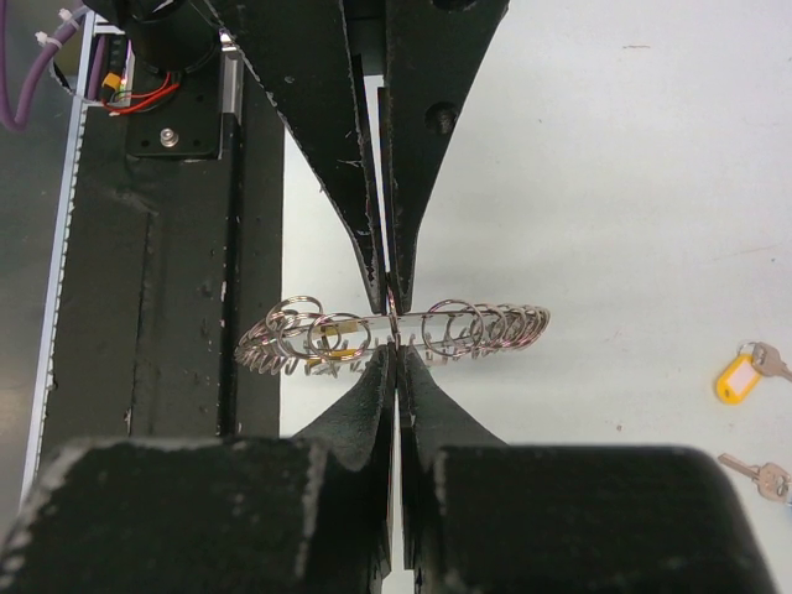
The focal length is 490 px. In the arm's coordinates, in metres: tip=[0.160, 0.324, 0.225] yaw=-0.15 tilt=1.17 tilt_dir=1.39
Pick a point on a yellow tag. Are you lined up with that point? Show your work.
Yellow tag: at (738, 380)
Going straight down, the gripper lands at: (380, 404)
Offset right in the picture ≈ 0.271 m
Offset up in the picture ≈ 0.016 m
Picture right, in the arm's axes = (cos(yaw), sin(yaw)) = (cos(-0.15), sin(-0.15)) = (0.989, -0.149)
Picture up, in the arm's axes = (-sin(yaw), cos(yaw)) = (0.149, 0.989)
Move = offset right * picture right + offset up * picture up = 0.271 * (0.989, -0.149) + 0.016 * (0.149, 0.989) = (0.270, -0.025) m
Target = tip + move = (0.160, 0.324) + (0.270, -0.025) = (0.430, 0.299) m
Length of the move = sqrt(0.270^2 + (-0.025)^2) = 0.271 m
Lined up (within 0.02 m)? 0.271 >= 0.02, so no
